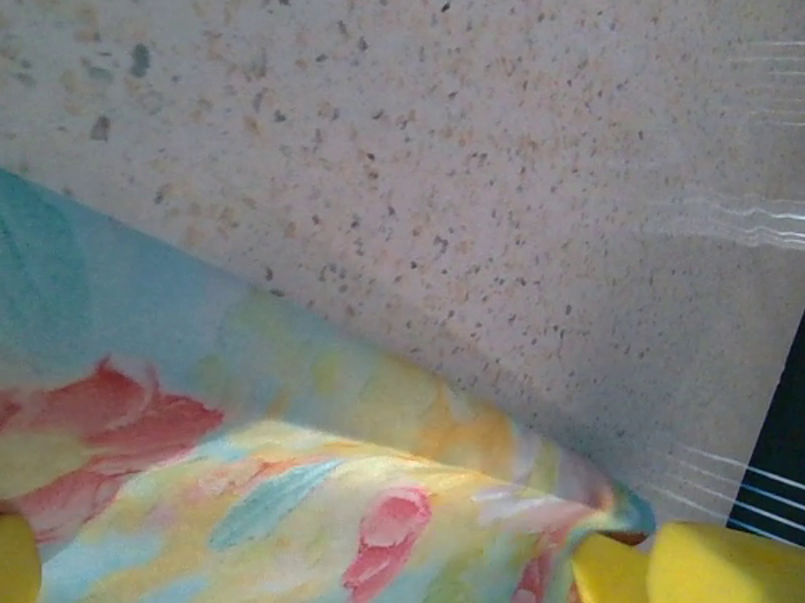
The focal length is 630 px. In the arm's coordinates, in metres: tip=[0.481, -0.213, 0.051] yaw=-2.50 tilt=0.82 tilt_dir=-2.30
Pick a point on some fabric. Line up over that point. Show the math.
Fabric: at (277, 519)
Spot straight below the gripper: (225, 481)
Gap right in the picture ≈ 0.012 m
Gap up in the picture ≈ -0.014 m
Picture right, in the arm's axes = (cos(yaw), sin(yaw)) = (cos(-2.50), sin(-2.50)) = (-0.801, -0.598)
Picture up, in the arm's axes = (-sin(yaw), cos(yaw)) = (0.598, -0.801)
Move = gap right · picture right + gap up · picture up = 0.012 · (-0.801, -0.598) + (-0.014) · (0.598, -0.801) = (-0.018, 0.004) m
Target = tip + move = (0.481, -0.213) + (-0.018, 0.004) = (0.463, -0.209) m
Length of the move = √((-0.018)² + 0.004²) = 0.018 m
Lined up already (within 0.02 m)? 0.018 < 0.02, so yes
